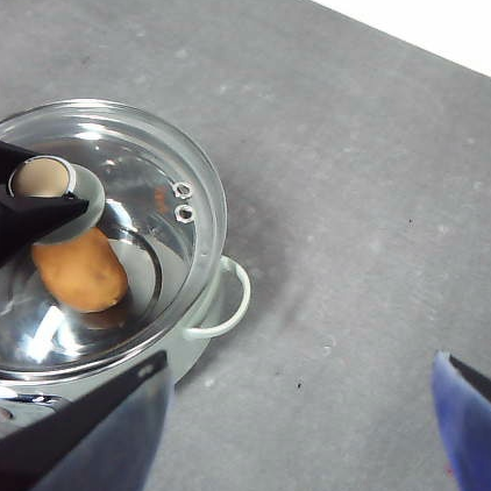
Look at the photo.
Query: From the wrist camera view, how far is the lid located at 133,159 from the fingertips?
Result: 36.7 centimetres.
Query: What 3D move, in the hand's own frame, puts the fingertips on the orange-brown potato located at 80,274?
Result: 17.8 centimetres left / 8.9 centimetres down / 27.5 centimetres forward.
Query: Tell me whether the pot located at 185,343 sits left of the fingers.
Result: Yes.
